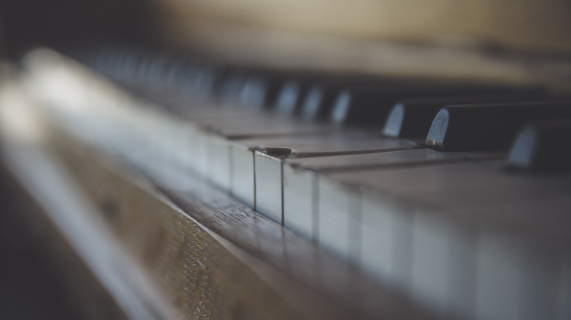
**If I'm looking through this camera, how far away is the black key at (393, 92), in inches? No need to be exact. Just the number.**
12

